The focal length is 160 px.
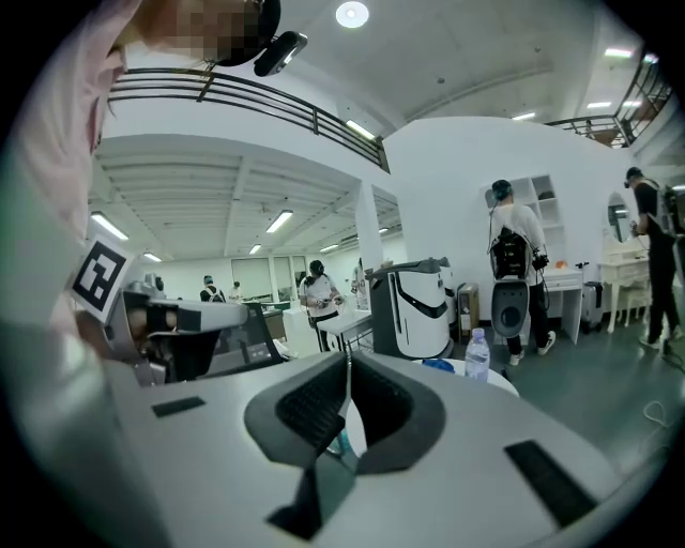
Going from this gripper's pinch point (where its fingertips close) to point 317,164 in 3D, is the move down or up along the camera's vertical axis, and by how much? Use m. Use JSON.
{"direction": "up", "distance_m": 1.298}

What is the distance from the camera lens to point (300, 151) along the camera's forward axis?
4.807ft

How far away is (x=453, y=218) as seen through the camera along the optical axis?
203.6cm

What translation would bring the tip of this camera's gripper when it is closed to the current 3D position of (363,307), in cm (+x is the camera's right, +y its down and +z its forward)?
(23.3, 53.6, 247.8)

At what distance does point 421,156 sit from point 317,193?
1921mm

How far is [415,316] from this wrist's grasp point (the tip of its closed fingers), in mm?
1294

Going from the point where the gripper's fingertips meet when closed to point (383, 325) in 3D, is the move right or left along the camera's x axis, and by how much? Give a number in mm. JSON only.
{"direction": "right", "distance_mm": 330}

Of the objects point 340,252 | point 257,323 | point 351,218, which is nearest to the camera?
point 257,323

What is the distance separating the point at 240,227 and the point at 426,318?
4108 mm

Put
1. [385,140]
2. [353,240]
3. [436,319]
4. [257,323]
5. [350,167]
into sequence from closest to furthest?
[257,323] < [436,319] < [350,167] < [385,140] < [353,240]

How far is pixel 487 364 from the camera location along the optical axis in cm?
30.8

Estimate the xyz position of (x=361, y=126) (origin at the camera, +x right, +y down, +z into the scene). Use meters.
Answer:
(0.315, -3.949, 3.490)

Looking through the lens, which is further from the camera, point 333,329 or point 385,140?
point 385,140

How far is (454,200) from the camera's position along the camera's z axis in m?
1.982

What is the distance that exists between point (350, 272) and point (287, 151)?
5.052 m

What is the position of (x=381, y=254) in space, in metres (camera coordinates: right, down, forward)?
(0.430, -0.236, 2.125)

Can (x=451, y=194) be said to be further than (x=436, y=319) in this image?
Yes

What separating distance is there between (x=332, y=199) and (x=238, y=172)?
182.7 cm

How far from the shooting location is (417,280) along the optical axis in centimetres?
124.4

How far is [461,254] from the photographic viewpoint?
2005mm

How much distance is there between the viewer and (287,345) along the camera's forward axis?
10.038 ft

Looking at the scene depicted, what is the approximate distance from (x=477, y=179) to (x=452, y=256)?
3.832 feet

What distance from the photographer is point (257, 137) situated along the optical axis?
3.766 feet

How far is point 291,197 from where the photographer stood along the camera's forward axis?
2.670m

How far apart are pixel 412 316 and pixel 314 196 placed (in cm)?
263.5

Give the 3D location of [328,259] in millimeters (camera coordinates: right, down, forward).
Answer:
(-889, -506, 6574)

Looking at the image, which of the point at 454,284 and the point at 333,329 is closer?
the point at 333,329
